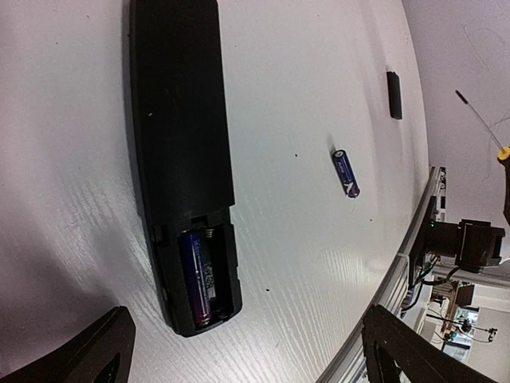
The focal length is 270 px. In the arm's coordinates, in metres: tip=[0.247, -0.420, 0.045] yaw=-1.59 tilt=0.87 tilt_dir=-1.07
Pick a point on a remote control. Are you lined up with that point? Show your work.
Remote control: at (179, 104)
Spot straight below the gripper: (206, 305)
Offset right in the image ≈ -0.012 m
Offset up in the image ≈ 0.083 m
Image right, in the arm's axes = (cos(yaw), sin(yaw)) = (cos(-1.59), sin(-1.59)) = (-0.019, -1.000)
Image up, in the arm's axes = (-sin(yaw), cos(yaw)) = (1.000, -0.019)
Move = offset right · image right + offset up · image up = -0.012 · (-0.019, -1.000) + 0.083 · (1.000, -0.019) = (0.083, 0.010) m
Target = tip + move = (0.247, -0.420) + (0.083, 0.010) = (0.330, -0.410) m
Length of the move = √(0.083² + 0.010²) = 0.084 m
Lined up (within 0.02 m)? 0.084 ≥ 0.02, so no
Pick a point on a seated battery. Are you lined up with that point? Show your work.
Seated battery: at (198, 275)
Spot straight below the gripper: (206, 305)
Offset right in the image ≈ -0.003 m
Offset up in the image ≈ 0.015 m
Image right, in the arm's axes = (cos(yaw), sin(yaw)) = (cos(-1.59), sin(-1.59)) = (-0.019, -1.000)
Image up, in the arm's axes = (-sin(yaw), cos(yaw)) = (1.000, -0.019)
Move = offset right · image right + offset up · image up = -0.003 · (-0.019, -1.000) + 0.015 · (1.000, -0.019) = (0.015, 0.003) m
Target = tip + move = (0.247, -0.420) + (0.015, 0.003) = (0.262, -0.417) m
Length of the move = √(0.015² + 0.003²) = 0.015 m
Lined up (within 0.02 m)? 0.015 < 0.02, so yes
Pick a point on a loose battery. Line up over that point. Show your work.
Loose battery: at (346, 172)
Spot straight below the gripper: (206, 305)
Offset right in the image ≈ 0.129 m
Offset up in the image ≈ 0.057 m
Image right, in the arm's axes = (cos(yaw), sin(yaw)) = (cos(-1.59), sin(-1.59)) = (-0.019, -1.000)
Image up, in the arm's axes = (-sin(yaw), cos(yaw)) = (1.000, -0.019)
Move = offset right · image right + offset up · image up = 0.129 · (-0.019, -1.000) + 0.057 · (1.000, -0.019) = (0.055, -0.130) m
Target = tip + move = (0.247, -0.420) + (0.055, -0.130) = (0.302, -0.550) m
Length of the move = √(0.055² + (-0.130)²) = 0.141 m
Lined up before the move (within 0.02 m)? 0.141 ≥ 0.02, so no
